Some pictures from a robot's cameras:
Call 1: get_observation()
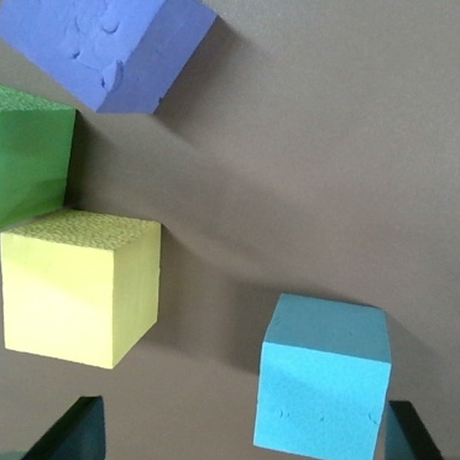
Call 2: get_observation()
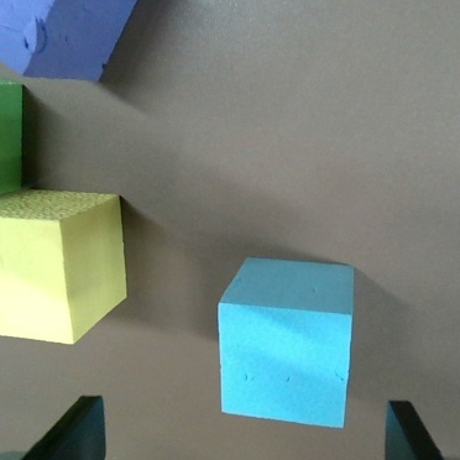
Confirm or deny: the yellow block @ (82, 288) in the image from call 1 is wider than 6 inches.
No
